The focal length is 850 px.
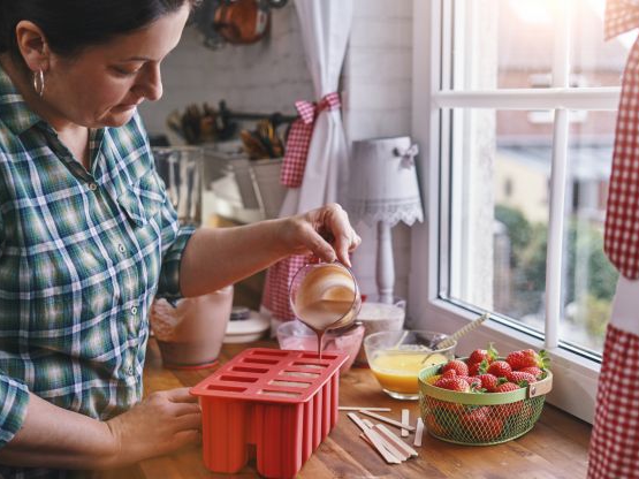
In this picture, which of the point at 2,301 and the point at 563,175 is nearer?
the point at 2,301

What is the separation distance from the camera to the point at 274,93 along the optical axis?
2.49 meters

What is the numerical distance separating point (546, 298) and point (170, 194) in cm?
120

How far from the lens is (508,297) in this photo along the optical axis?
14.9 m

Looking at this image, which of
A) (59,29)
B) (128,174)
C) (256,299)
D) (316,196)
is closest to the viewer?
(59,29)

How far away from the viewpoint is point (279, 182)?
2.11 metres

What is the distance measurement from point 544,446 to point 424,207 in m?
0.69

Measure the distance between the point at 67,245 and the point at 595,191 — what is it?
16.5 metres

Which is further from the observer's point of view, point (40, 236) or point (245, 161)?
point (245, 161)

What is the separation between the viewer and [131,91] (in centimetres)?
118

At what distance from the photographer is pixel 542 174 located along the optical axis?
1755cm

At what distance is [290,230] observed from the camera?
1416 mm

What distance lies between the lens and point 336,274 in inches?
55.4

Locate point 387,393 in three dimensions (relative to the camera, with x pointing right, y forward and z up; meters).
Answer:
(0.12, 1.56, -0.28)

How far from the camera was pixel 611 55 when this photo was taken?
2.67 meters

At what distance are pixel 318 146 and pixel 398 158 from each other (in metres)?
0.21

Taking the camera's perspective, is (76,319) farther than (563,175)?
No

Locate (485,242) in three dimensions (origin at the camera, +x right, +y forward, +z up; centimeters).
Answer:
(39, 200, -1)

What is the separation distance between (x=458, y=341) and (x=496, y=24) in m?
0.72

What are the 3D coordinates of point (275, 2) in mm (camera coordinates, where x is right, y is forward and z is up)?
(-117, 2266, 631)

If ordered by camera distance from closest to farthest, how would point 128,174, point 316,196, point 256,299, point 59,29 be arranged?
point 59,29 < point 128,174 < point 316,196 < point 256,299

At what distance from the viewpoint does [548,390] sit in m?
1.34

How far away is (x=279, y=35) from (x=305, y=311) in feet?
4.01
